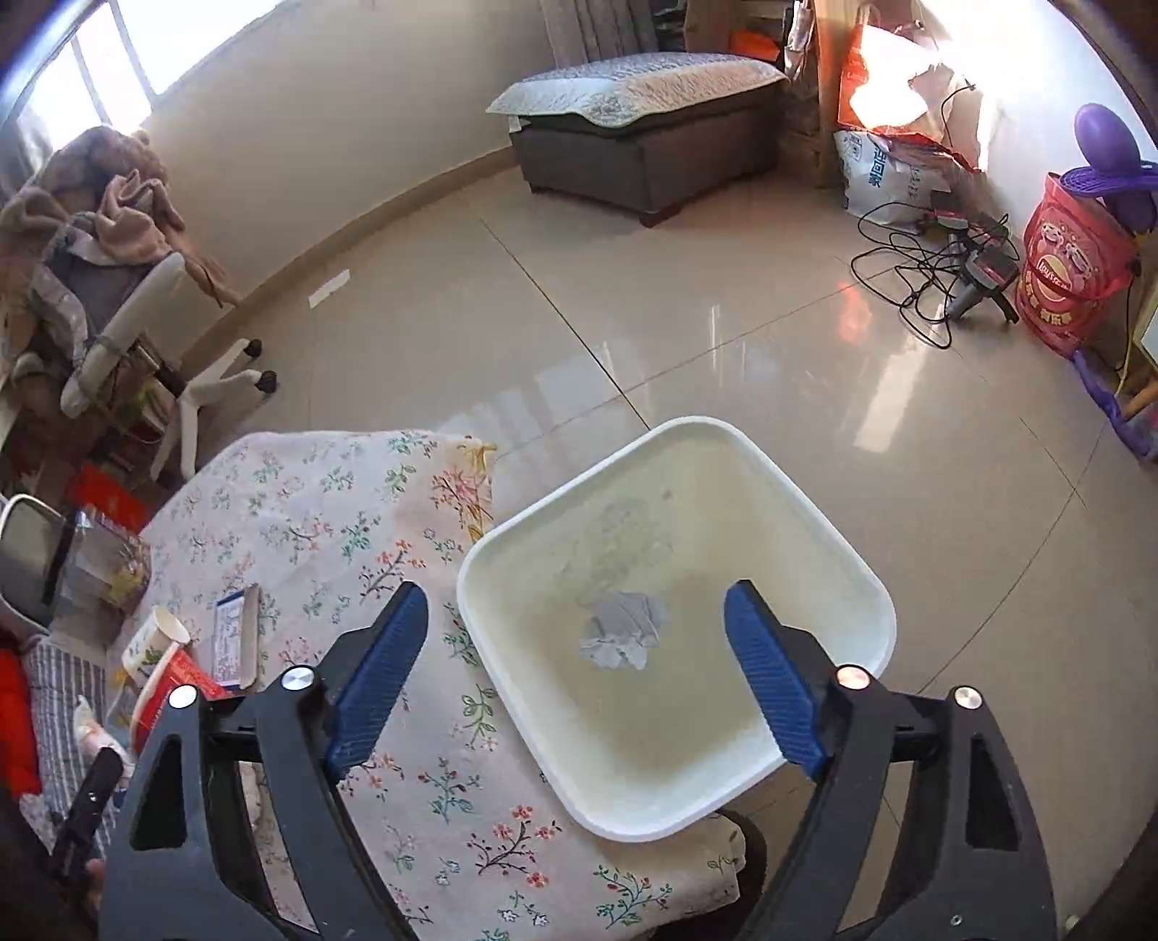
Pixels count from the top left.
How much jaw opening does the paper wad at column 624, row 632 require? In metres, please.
The paper wad at column 624, row 632: about 0.078 metres.
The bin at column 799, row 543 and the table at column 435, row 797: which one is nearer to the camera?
The closer one is the table.
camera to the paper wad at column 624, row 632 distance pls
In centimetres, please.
Approximately 45.2 centimetres.
